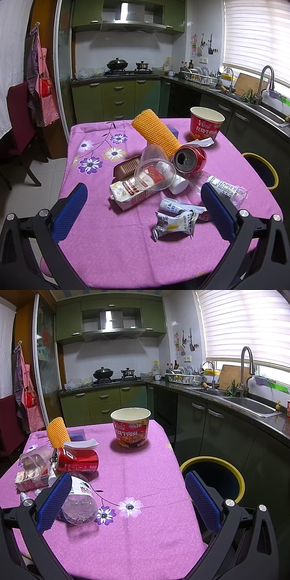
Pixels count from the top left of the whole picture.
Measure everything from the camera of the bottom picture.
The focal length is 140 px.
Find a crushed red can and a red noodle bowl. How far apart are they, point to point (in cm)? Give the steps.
Crushed red can: pixel (75, 460), depth ≈ 30.2 cm
Red noodle bowl: pixel (131, 427), depth ≈ 42.5 cm
Gap in the image plane ≈ 15.4 cm
Depth gap = 42.5 - 30.2 = 12.3 cm
Total distance = sqrt(gap in the image plane^2 + depth gap^2) = sqrt(15.4^2 + 12.3^2) = 19.7 cm
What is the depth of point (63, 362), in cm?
203.5
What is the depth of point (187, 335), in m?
1.42
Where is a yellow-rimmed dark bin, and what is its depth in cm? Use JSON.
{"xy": [239, 478], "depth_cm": 32.6}
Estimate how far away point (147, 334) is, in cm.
189.1
